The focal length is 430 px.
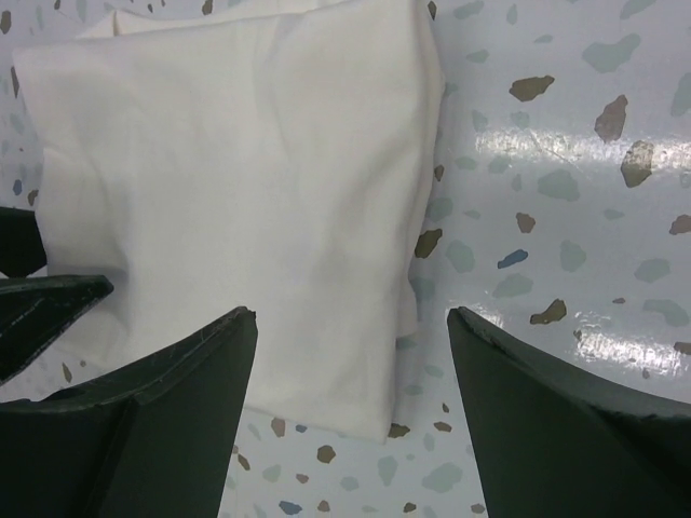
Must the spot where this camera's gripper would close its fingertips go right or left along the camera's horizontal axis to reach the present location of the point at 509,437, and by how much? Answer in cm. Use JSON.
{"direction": "right", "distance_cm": 3.6}

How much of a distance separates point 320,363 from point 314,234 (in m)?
0.074

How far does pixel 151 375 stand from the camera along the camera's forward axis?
8.5 centimetres

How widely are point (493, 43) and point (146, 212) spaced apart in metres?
0.235

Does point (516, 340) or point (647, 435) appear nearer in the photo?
point (647, 435)

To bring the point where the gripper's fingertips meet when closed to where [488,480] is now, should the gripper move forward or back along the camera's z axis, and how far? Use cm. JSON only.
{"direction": "back", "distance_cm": 4.1}

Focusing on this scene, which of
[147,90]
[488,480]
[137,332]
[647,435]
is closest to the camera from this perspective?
[647,435]

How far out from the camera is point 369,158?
0.691ft

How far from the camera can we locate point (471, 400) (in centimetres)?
12.3

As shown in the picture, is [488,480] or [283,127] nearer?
[488,480]

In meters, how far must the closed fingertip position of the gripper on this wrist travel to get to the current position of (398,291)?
0.083

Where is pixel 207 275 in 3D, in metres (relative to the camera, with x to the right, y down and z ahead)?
(-0.094, 0.006, 0.274)

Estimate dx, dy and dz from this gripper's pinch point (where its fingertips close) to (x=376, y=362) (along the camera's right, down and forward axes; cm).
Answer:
(1.3, 3.5, 8.3)

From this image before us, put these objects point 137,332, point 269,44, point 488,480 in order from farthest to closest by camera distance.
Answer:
point 137,332 > point 269,44 > point 488,480

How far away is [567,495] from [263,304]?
0.204 metres

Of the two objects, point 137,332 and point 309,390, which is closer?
point 309,390

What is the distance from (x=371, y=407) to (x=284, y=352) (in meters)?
0.059

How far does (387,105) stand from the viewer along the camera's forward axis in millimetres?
205

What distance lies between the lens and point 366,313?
8.99 inches

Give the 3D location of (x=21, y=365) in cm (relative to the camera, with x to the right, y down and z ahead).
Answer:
(-19.9, 6.0, 25.1)

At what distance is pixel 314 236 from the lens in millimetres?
228

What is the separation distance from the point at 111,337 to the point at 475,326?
0.990ft

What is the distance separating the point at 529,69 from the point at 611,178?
2.57 inches

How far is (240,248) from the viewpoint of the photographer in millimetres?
259

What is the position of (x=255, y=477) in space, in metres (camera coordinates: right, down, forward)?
(-0.075, 0.161, 0.320)

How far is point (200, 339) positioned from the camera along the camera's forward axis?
0.360 feet

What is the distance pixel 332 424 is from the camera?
24.8 centimetres
